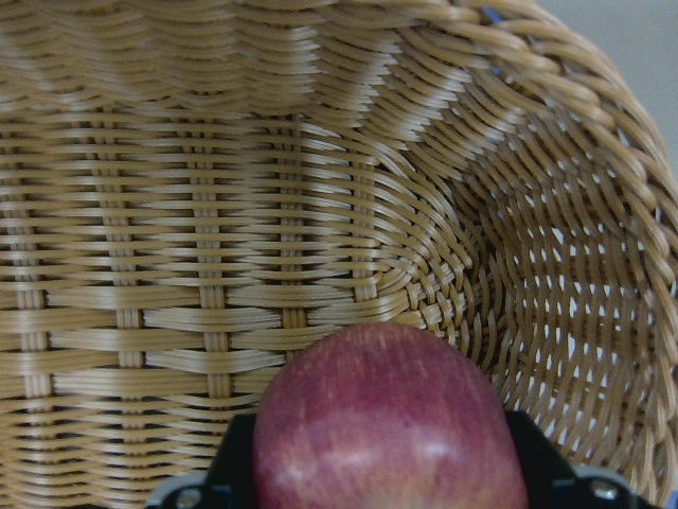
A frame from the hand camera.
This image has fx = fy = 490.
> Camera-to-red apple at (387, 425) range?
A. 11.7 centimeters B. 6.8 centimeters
A
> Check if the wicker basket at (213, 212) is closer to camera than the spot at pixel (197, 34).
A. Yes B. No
B
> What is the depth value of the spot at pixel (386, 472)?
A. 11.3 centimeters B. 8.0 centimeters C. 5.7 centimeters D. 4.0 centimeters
A
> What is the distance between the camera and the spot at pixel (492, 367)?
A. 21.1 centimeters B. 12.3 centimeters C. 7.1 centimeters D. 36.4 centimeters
A
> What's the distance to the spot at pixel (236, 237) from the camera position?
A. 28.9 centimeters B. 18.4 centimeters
B
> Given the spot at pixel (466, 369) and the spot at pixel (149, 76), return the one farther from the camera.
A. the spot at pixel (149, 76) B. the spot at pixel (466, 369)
A
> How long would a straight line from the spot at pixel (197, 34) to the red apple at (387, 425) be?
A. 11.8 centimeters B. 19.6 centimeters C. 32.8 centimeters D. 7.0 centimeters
A
